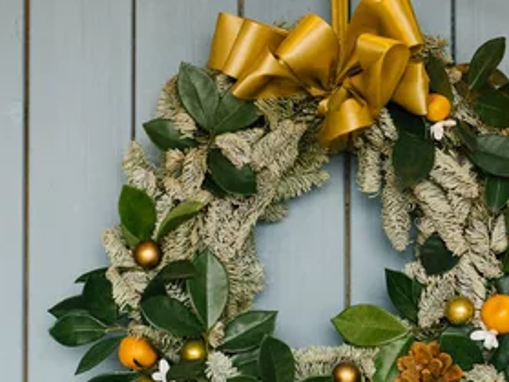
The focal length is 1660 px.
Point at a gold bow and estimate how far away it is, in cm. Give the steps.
Pixel: (331, 63)
Endpoints: (208, 59), (424, 68)
Apparent size = √((424 − 208)² + (68 − 59)²) = 216 px
True size ≈ 19.6 cm
Depth = focal length × true size / apparent size = 1660 × 19.6 / 216 = 150.6 cm
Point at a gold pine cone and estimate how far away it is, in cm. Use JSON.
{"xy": [425, 373], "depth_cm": 150.4}
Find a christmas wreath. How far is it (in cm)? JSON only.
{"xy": [380, 357], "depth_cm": 152.5}
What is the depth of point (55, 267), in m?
1.594
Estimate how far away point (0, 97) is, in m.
1.605
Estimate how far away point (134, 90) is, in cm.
160.4
